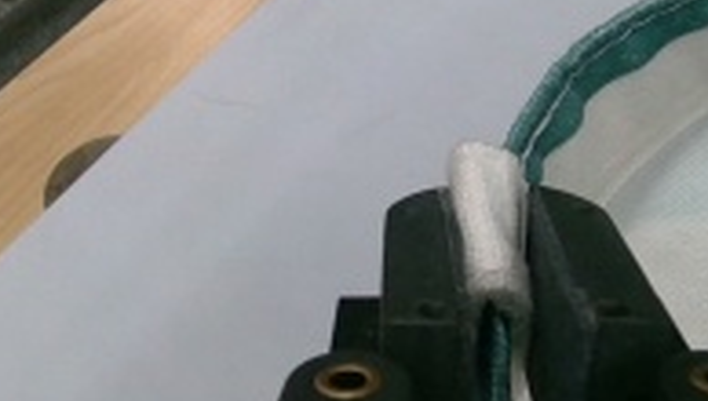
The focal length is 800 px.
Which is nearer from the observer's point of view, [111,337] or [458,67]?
[111,337]

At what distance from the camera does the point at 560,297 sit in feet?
0.275

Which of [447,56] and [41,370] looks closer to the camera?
[41,370]

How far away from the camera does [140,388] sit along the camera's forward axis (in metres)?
0.269

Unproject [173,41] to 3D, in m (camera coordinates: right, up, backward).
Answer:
(-0.086, 0.076, -0.389)

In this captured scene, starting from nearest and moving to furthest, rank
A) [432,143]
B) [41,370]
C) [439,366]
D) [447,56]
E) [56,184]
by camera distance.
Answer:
[439,366] → [41,370] → [432,143] → [447,56] → [56,184]

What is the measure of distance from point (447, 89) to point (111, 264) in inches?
5.71

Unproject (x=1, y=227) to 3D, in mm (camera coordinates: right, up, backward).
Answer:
(-147, -12, -344)

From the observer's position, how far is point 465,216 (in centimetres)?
10.7

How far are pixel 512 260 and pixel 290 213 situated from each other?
0.205 metres

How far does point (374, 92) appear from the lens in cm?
32.2

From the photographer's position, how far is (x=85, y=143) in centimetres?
36.1

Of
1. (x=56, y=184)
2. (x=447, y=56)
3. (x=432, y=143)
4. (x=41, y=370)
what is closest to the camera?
(x=41, y=370)

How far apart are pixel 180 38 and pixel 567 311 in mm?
338

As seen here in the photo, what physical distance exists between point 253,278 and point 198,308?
2.1 centimetres

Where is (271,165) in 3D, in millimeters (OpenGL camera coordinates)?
(-31, 13, -310)

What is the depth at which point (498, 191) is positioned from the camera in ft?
0.365

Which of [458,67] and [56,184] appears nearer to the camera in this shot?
[458,67]

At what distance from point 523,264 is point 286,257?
194mm

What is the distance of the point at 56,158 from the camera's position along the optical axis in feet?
1.181

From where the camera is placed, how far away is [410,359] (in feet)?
0.254

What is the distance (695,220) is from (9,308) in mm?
248

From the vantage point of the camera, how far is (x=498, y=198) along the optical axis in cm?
11.0
